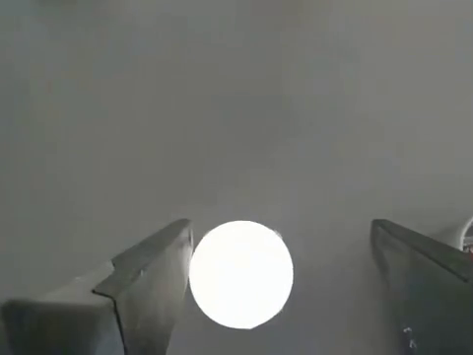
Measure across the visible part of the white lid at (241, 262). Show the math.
Actual size ≈ 4.3 cm
Edges: (241, 221), (241, 328)
Size in pixels = 328 - 221 = 107 px
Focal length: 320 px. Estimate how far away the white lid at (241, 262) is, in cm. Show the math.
Distance from the camera = focal length · actual size / size in pixels = 320 · 4.3 / 107 = 12.9 cm
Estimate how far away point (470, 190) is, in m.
0.258
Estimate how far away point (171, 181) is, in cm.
25.9
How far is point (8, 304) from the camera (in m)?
0.035
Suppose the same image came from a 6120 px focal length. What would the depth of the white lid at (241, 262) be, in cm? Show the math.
Distance from the camera = focal length · actual size / size in pixels = 6120 · 4.3 / 107 = 245.9 cm
